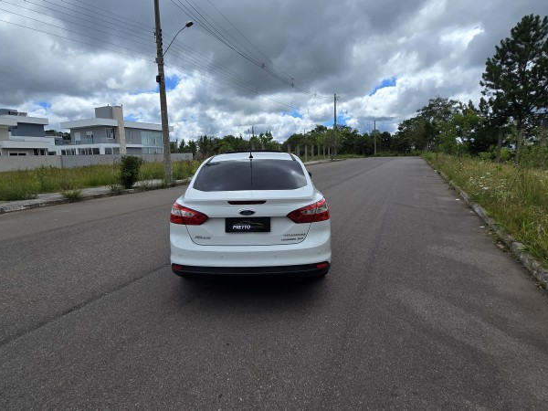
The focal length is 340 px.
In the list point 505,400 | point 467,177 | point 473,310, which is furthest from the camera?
point 467,177

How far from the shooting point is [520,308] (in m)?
3.69

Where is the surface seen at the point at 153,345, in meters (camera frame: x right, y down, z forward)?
(-1.03, 1.20, 2.82)

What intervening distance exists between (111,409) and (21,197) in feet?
39.4

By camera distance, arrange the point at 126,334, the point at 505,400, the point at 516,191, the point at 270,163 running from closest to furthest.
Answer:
1. the point at 505,400
2. the point at 126,334
3. the point at 270,163
4. the point at 516,191

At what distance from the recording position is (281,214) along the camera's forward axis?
11.2ft

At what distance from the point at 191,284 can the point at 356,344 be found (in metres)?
2.10

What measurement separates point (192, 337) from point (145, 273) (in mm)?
1790

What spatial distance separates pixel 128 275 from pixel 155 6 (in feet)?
53.7

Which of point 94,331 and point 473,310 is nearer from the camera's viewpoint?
point 94,331

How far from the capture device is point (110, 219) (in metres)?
7.94

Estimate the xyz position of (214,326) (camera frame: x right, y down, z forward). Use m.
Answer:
(-0.57, 1.14, 3.15)

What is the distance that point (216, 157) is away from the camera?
4.75 meters

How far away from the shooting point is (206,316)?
3324 mm

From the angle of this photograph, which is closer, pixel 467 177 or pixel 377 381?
pixel 377 381

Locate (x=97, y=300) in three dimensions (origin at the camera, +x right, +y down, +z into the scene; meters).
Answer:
(-1.96, 1.06, 3.62)

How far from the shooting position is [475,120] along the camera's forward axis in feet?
83.5

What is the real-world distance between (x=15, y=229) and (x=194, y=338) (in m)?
6.43

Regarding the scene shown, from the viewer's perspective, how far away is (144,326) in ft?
10.2

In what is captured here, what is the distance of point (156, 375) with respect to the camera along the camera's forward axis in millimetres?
2446

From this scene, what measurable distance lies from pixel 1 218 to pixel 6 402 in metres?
8.31

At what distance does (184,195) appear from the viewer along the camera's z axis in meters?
3.81

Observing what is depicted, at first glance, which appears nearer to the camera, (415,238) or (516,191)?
(415,238)
